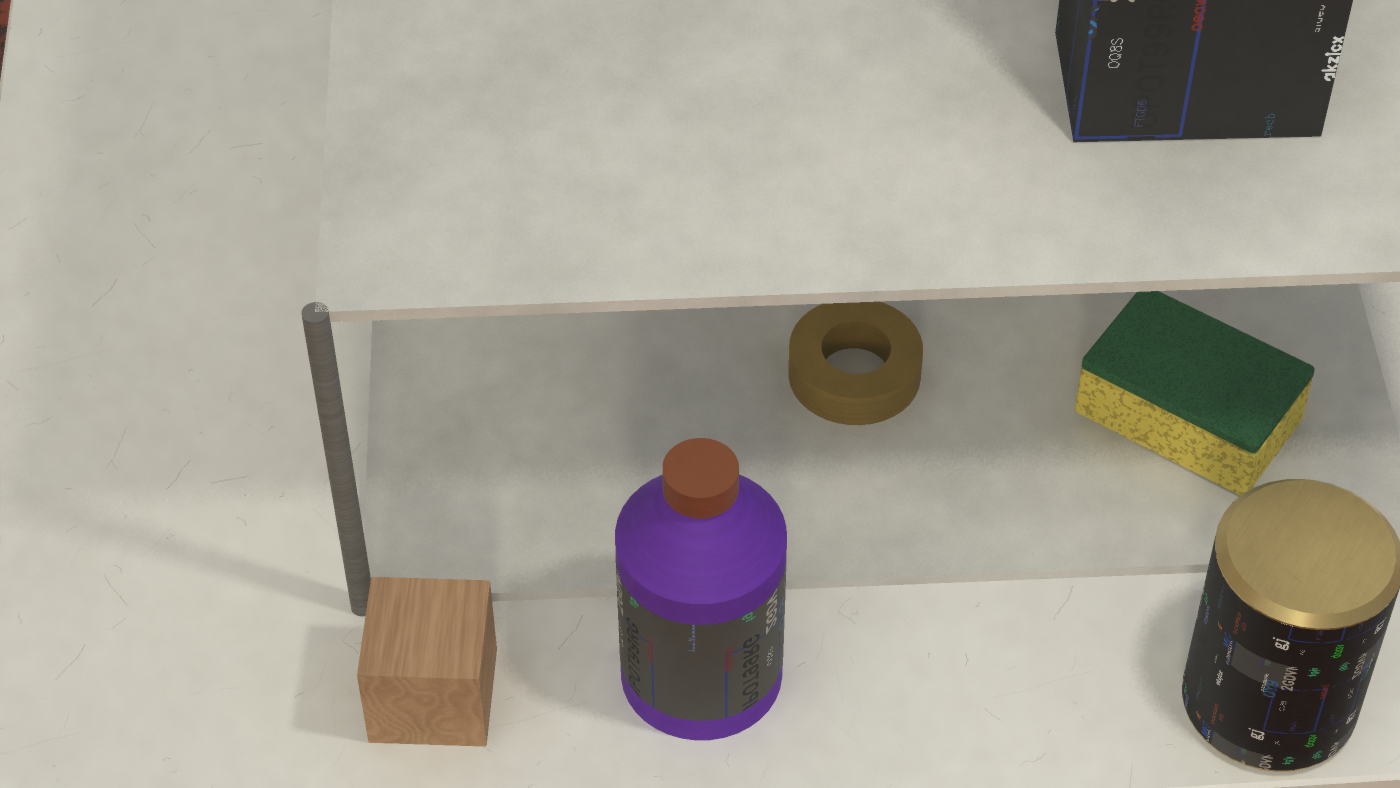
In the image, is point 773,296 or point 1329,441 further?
point 1329,441

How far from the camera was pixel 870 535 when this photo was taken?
1.23 meters

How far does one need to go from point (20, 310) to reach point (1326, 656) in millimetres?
633

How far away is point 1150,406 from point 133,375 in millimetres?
470

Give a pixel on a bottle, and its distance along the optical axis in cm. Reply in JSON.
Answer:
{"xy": [701, 595], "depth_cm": 109.0}

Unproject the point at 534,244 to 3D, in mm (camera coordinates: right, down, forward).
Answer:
(-65, -59, 1087)

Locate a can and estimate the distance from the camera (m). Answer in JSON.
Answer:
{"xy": [1290, 623], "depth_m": 1.073}

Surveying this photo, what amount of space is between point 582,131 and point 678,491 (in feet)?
0.52

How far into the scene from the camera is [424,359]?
1.29m

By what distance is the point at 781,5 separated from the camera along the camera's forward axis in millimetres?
1176

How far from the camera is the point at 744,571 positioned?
3.585ft

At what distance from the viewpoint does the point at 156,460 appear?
1.26 meters

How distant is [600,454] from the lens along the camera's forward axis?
125.8 cm

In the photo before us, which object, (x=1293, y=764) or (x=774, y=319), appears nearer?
(x=1293, y=764)

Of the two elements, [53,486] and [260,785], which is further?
[53,486]

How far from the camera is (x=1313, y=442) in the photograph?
1.26 metres

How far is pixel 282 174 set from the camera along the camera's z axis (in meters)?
1.38

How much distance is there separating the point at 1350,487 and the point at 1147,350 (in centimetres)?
10.9

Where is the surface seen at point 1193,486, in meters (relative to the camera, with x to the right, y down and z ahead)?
(0.221, 0.041, 1.245)
